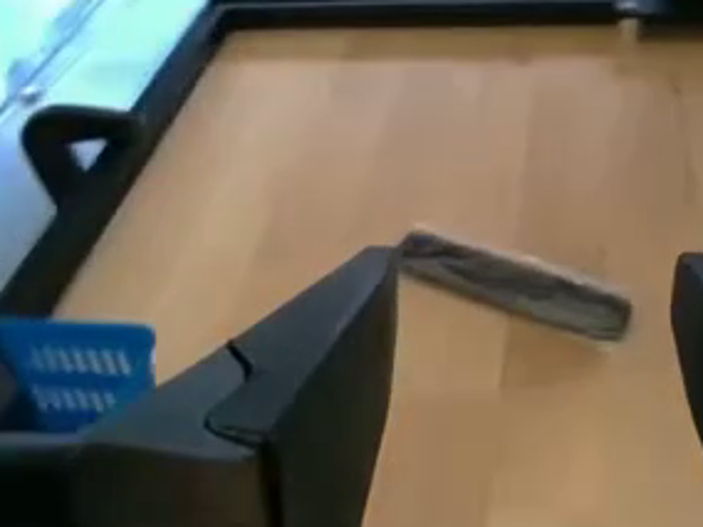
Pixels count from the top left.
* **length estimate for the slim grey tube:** 12.7 centimetres
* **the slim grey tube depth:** 40.3 centimetres
